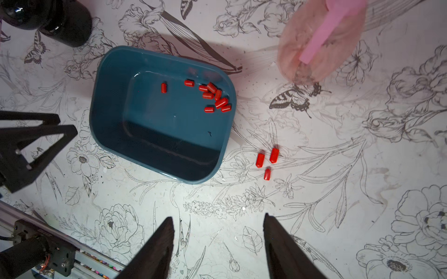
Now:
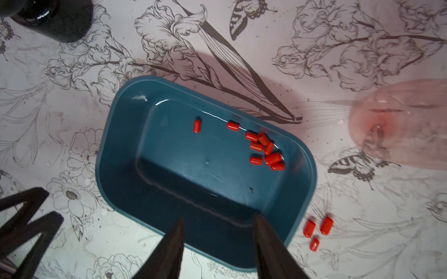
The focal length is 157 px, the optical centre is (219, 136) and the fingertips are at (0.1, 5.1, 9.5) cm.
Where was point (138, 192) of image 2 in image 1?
[130, 148]
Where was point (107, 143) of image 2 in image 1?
[96, 104]
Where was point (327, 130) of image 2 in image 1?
[263, 73]
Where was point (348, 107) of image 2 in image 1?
[276, 51]
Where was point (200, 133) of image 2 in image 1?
[166, 93]
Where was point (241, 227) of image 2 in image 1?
[204, 165]
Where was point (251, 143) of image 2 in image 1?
[203, 93]
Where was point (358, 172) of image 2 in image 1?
[295, 104]
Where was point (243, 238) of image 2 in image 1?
[203, 171]
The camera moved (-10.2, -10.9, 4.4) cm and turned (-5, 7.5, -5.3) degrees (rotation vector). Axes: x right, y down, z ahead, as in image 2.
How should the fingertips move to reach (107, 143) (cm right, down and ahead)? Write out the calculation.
Match in image 1: (96, 104)
Lens distortion: small
Without the rotation = (96, 104) rotated by (5, -7.5, 5.3) degrees = (60, 70)
Shift in y = 70 - 143 = -73 px
Pixels from centre = 70 - 136 = -66 px
Depth = (focal length × move down - pixels from centre × move ahead) / shift = (157 × (-10.9) - (-66) × 4.4) / (-73) = (-1711.3 - (-290.4)) / (-73) = -1420.9 / (-73) = 19.5 cm
Right of the camera = (x - centre x) × depth / focal length = (107 - 219) × 19.5 / 157 = -13.9 cm
Down from the camera = (y - centre y) × depth / focal length = (143 - 136) × 19.5 / 157 = 0.9 cm
Offset = (right, down, depth) - fingertips = (-13.9, 0.9, 19.5) - (0.1, 5.1, 9.5) = (-14.0, -4.2, 10.0) cm
If I closed now, would that point be between the fingertips? no
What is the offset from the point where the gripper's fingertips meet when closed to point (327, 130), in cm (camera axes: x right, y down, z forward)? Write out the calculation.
Match in image 1: (263, 73)
Lens distortion: small
Without the rotation = (263, 73) rotated by (5, -7.5, 5.3) degrees = (249, 62)
Shift in x = 249 - 327 = -78 px
Pixels from centre = 249 - 219 = 30 px
Depth = (focal length × move right - pixels from centre × move ahead) / shift = (157 × (-10.2) - 30 × 4.4) / (-78) = (-1601.4 - 132) / (-78) = -1733.4 / (-78) = 22.2 cm
Right of the camera = (x - centre x) × depth / focal length = (327 - 219) × 22.2 / 157 = 15.3 cm
Down from the camera = (y - centre y) × depth / focal length = (130 - 136) × 22.2 / 157 = -0.8 cm
Offset = (right, down, depth) - fingertips = (15.3, -0.8, 22.2) - (0.1, 5.1, 9.5) = (15.2, -5.9, 12.7) cm
If I closed now, would that point be between the fingertips? no
